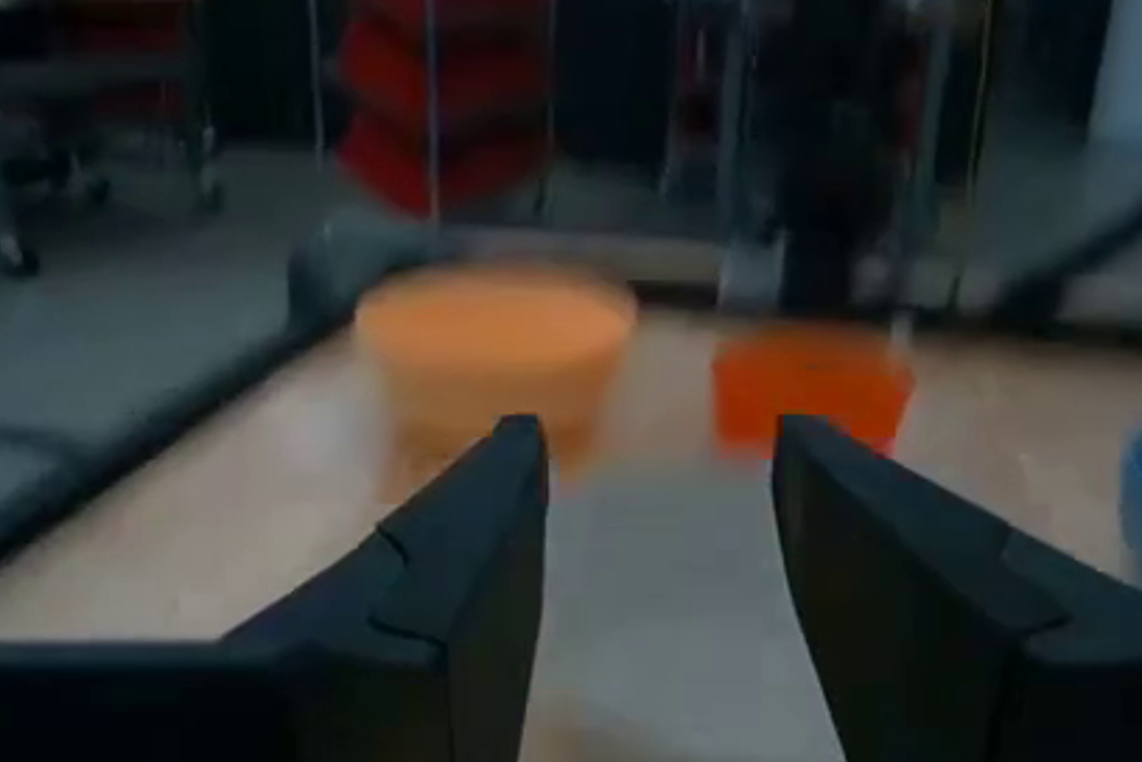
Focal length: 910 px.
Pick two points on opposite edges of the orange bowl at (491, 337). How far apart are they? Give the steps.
Actual size ≈ 14.1 cm
Opposite edges: (378, 366), (624, 354)
Apparent size = sqrt((624 - 378)^2 + (366 - 354)^2) = 246 px
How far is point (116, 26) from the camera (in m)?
3.516
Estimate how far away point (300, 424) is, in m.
0.548
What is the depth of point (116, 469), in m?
0.473
